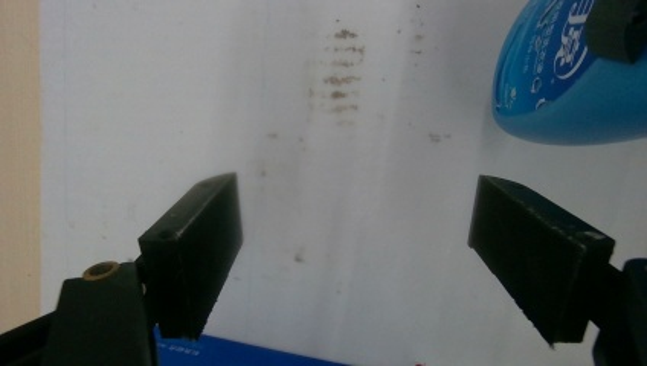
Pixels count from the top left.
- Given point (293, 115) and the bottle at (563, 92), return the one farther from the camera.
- Point (293, 115).
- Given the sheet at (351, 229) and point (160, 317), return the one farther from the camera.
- The sheet at (351, 229).
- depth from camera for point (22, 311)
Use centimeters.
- 31.6 cm.
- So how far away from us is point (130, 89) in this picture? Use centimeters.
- 27.8 cm.
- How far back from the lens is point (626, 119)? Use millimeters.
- 110 mm.
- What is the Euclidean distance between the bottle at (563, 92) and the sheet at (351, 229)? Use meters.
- 0.168 m.
